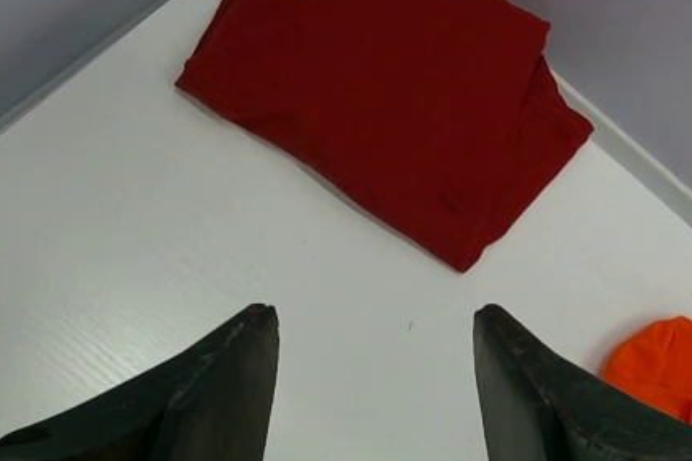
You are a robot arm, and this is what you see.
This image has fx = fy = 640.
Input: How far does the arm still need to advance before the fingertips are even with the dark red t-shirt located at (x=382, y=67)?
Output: 320 millimetres
